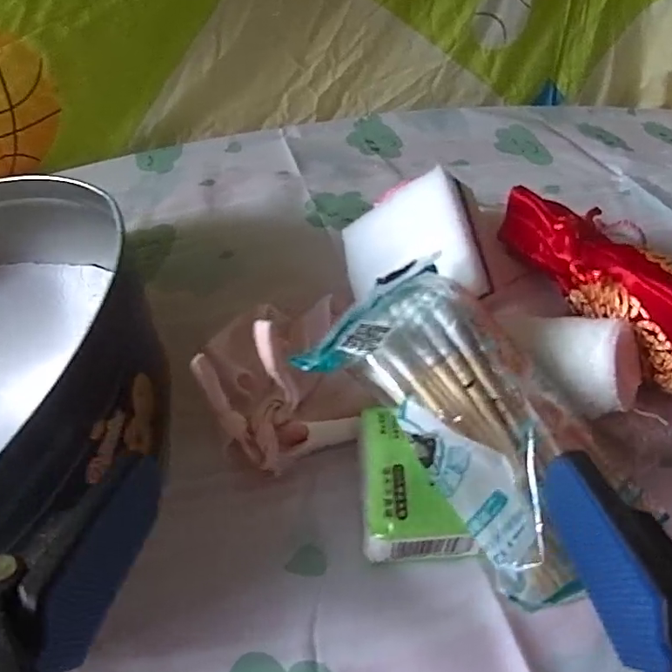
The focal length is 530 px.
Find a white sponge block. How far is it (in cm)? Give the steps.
Position in the image: (426, 218)
Edges: (345, 257), (475, 228)
Apparent span = √((475 − 345)² + (257 − 228)²) = 133 px
True span ≈ 5.7 cm
Distance from the camera = focal length × true span / apparent span = 530 × 5.7 / 133 = 22.7 cm
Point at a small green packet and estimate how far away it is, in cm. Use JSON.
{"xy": [412, 520], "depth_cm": 14.5}
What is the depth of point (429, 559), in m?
0.16
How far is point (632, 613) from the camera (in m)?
0.07
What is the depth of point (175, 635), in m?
0.14
